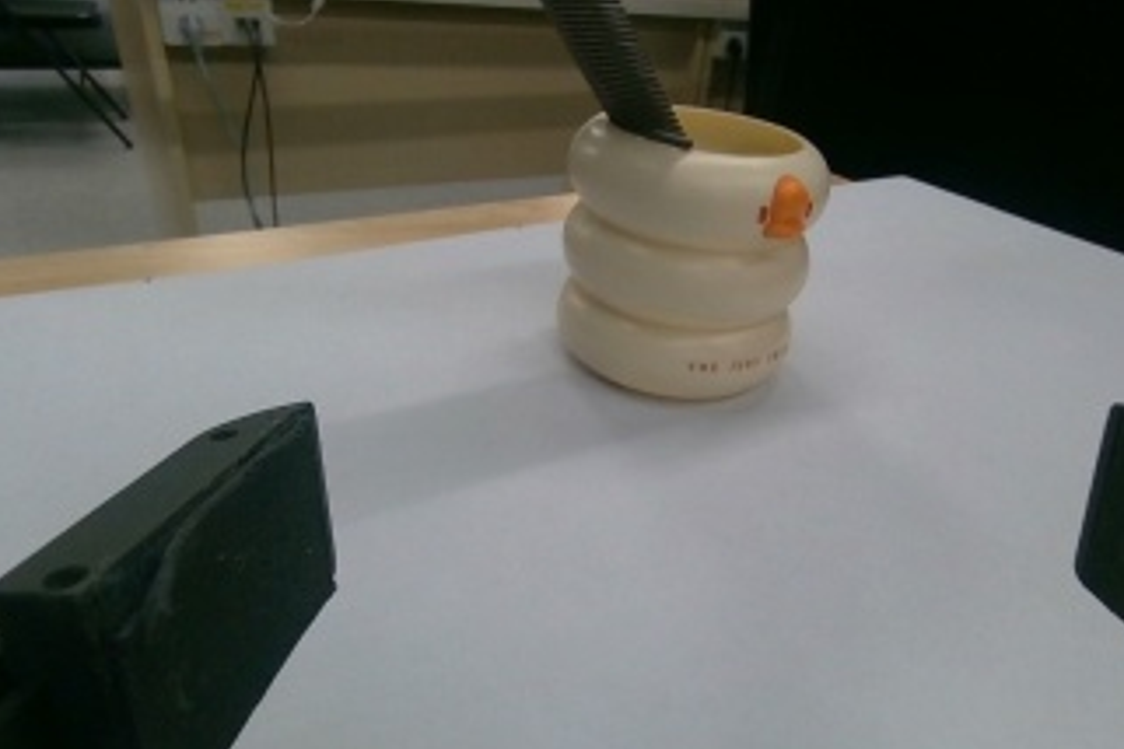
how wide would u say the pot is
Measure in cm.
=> approx. 9.5 centimetres
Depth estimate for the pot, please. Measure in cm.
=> approx. 28.1 centimetres
